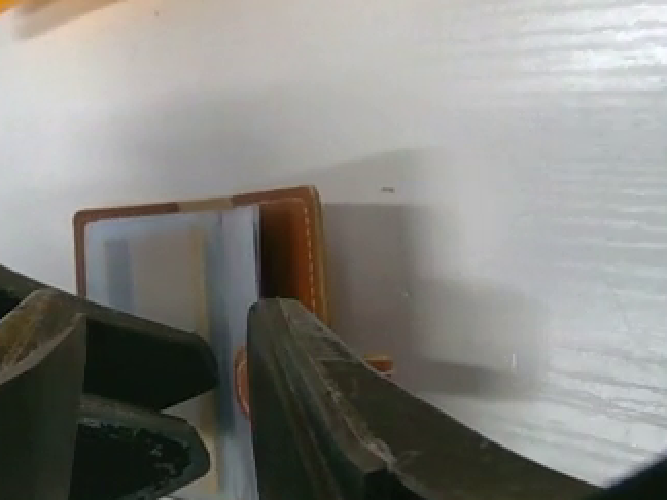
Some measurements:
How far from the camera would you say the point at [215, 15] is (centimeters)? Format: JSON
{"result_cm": 29.0}

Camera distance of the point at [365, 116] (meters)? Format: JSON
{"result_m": 0.253}

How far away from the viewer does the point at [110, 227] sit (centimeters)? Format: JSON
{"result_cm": 31.8}

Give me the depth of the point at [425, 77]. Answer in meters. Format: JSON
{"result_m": 0.240}

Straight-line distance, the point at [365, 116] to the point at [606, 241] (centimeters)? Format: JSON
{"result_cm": 7.5}

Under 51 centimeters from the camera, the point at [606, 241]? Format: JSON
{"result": true}

